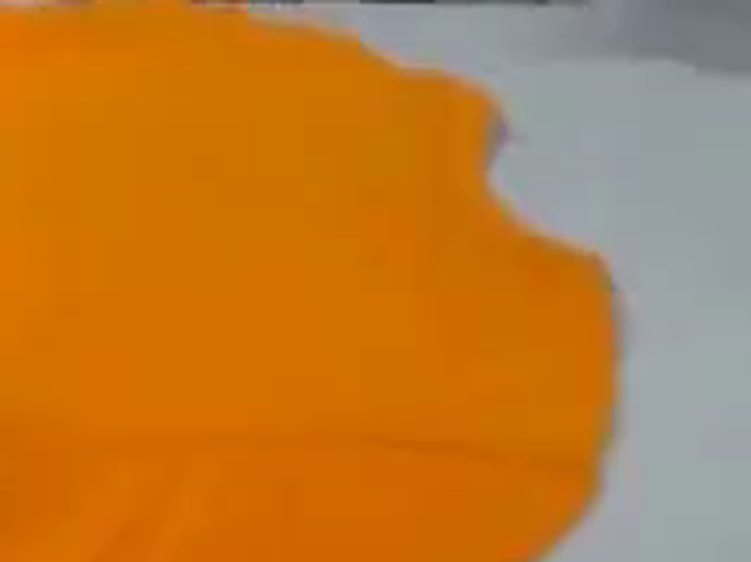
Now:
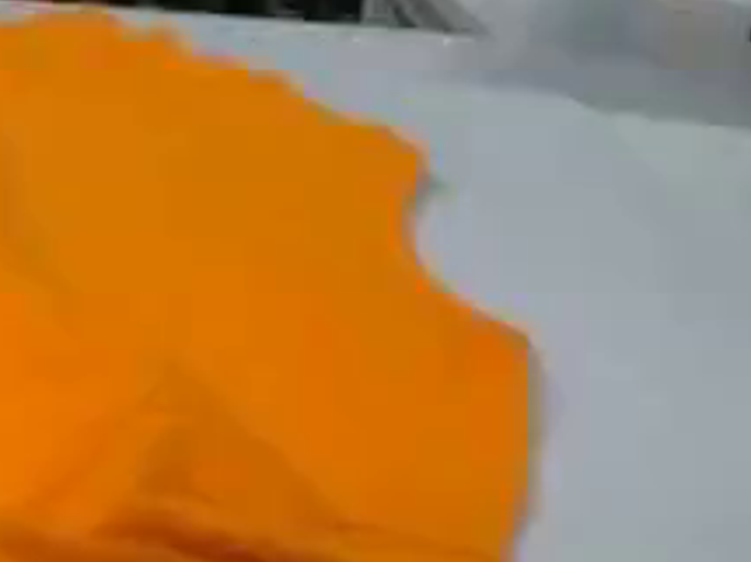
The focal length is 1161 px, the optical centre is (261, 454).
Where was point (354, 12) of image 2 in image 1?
out of view
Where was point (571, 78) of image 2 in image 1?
[678, 42]
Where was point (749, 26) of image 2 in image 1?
out of view
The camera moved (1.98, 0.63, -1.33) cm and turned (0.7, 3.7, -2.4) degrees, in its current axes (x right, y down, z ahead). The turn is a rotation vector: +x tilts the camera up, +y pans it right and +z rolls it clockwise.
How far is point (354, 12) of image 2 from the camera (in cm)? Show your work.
Same point in image 1: out of view, so can't triangulate
Depth by eye ≈ 147.8 cm
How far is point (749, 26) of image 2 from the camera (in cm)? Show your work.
Same point in image 1: out of view, so can't triangulate
Depth by eye ≈ 84.5 cm
